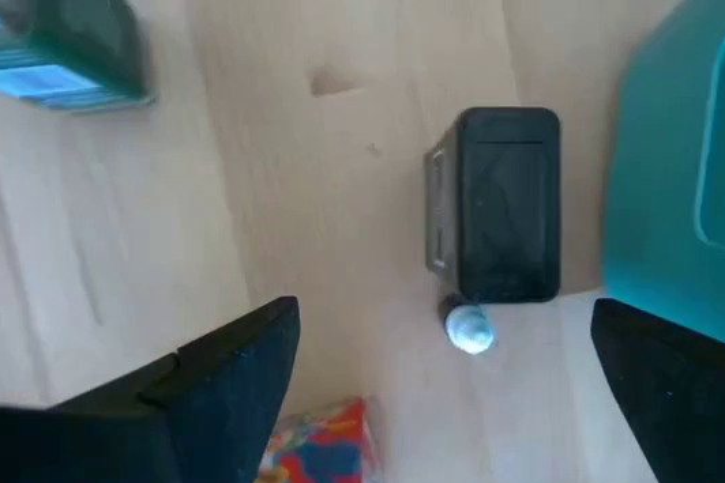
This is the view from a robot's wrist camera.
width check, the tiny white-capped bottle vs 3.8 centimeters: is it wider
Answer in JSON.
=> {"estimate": false}
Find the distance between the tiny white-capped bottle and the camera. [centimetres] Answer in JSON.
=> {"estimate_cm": 17.4}
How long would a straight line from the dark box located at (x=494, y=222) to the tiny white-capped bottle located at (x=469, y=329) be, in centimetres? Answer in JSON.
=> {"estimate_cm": 6.3}
